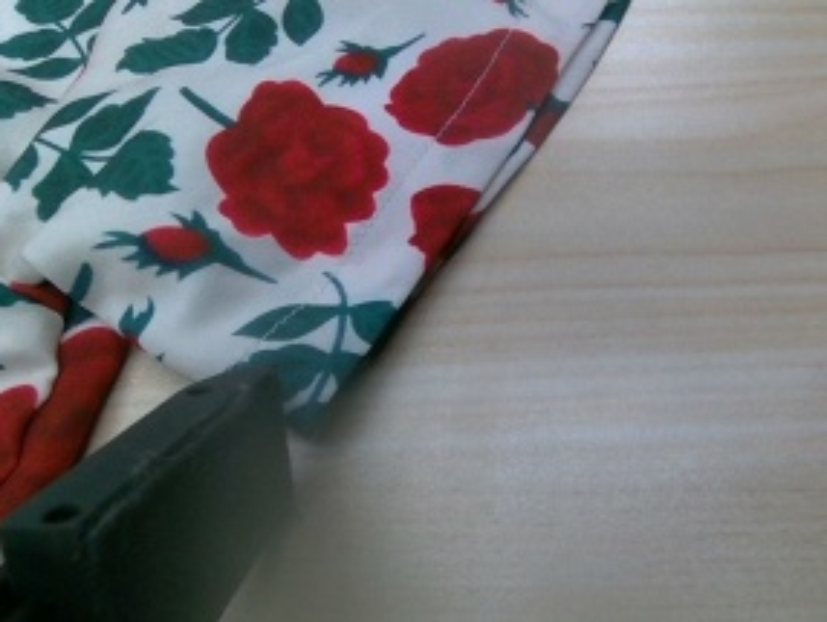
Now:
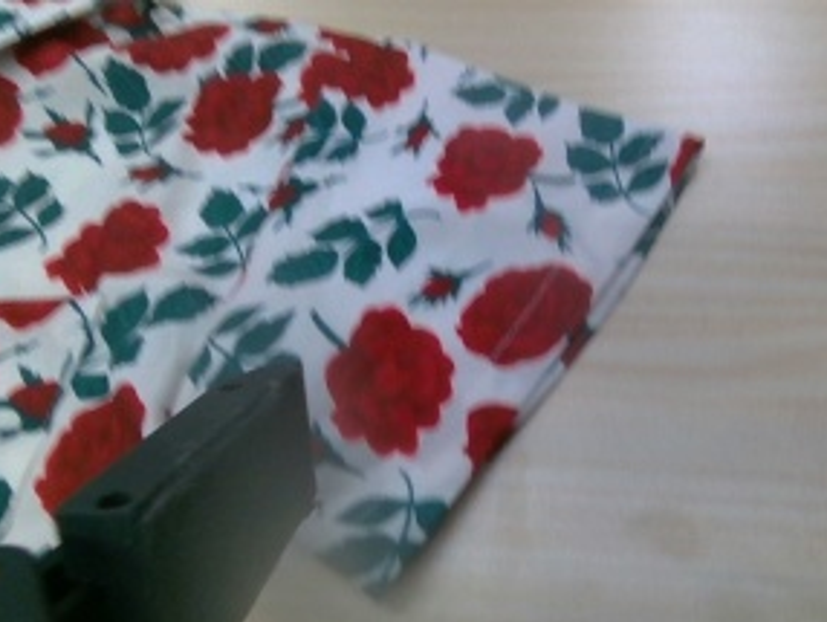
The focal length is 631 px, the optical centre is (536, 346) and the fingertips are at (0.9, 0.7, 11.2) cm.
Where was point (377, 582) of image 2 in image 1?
[304, 406]
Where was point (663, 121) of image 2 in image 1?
out of view
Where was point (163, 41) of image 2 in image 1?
out of view
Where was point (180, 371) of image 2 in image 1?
out of view
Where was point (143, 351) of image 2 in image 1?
out of view
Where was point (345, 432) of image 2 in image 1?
[242, 226]
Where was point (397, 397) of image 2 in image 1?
[313, 185]
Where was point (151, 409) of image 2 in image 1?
out of view
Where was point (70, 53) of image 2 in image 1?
out of view
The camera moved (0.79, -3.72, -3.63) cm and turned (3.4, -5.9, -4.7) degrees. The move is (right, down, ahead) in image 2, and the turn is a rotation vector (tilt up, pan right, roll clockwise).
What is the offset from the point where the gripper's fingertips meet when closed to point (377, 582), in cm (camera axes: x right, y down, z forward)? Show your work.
Match in image 1: (304, 406)
Lens distortion: small
Without the rotation = (304, 406) rotated by (-3.4, 5.9, 4.7) degrees = (369, 425)
Shift in y = 425 − 582 = -157 px
Pixels from centre = 425 − 346 = 79 px
Depth = (focal length × move down − pixels from centre × move ahead) ÷ shift = (631 × (-3.72) − 79 × (-3.63)) ÷ (-157) = (-2347.32 − (-286.77)) ÷ (-157) = -2060.55 ÷ (-157) = 13.1 cm
Right of the camera = (x − centre x) × depth ÷ focal length = (377 − 536) × 13.1 ÷ 631 = -3.3 cm
Down from the camera = (y − centre y) × depth ÷ focal length = (582 − 346) × 13.1 ÷ 631 = 4.9 cm
From the fingertips = (right, down, depth) − fingertips = (-3.3, 4.9, 13.1) − (0.9, 0.7, 11.2) = (-4.2, 4.2, 1.9) cm
Between the fingers? no
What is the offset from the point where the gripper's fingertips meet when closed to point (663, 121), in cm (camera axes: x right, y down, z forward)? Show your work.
Match in image 1: out of view, so can't triangulate
Depth by eye ≈ 21.0 cm
Right of the camera = (x − centre x) × depth ÷ focal length = (663 − 536) × 21.0 ÷ 631 = 4.2 cm
Down from the camera = (y − centre y) × depth ÷ focal length = (121 − 346) × 21.0 ÷ 631 = -7.5 cm
From the fingertips = (right, down, depth) − fingertips = (4.2, -7.5, 21.0) − (0.9, 0.7, 11.2) = (3.3, -8.2, 9.8) cm
Between the fingers? no
